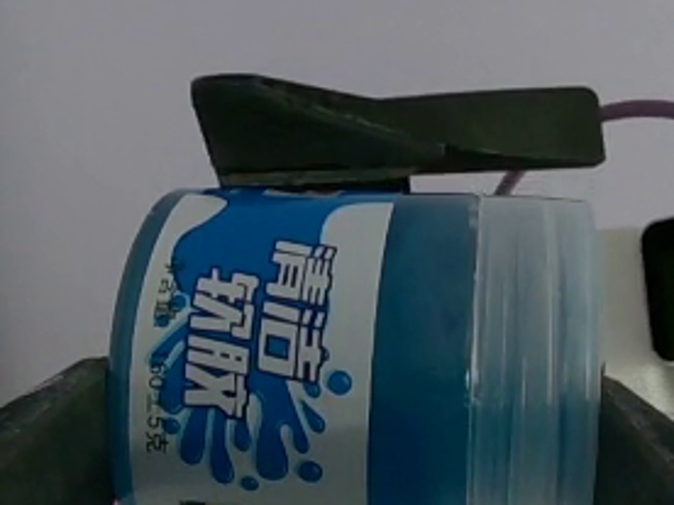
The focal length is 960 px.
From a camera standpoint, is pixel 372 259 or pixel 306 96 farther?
pixel 306 96

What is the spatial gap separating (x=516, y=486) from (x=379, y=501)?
0.020 metres

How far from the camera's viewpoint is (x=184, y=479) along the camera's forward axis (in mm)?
140

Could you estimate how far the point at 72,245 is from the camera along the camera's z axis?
31.16 inches

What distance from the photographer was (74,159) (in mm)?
782

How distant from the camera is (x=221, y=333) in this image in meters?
0.140

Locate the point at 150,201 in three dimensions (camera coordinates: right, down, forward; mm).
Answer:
(-150, -41, 783)

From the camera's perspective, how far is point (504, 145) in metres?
0.236

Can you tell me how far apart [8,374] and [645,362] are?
660mm

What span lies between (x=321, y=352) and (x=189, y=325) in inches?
0.79

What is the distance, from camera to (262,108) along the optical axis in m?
0.187

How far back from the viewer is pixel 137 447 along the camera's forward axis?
0.460 ft

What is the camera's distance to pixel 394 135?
20.8cm

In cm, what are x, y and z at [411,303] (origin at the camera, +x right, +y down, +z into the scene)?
(1.1, 0.7, 13.7)

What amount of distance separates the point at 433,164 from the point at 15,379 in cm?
66.5

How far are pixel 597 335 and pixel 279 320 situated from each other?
0.047 metres

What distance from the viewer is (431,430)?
0.434 ft

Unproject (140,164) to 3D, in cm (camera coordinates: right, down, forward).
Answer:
(-15.6, -7.0, 78.0)

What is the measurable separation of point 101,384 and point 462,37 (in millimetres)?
654
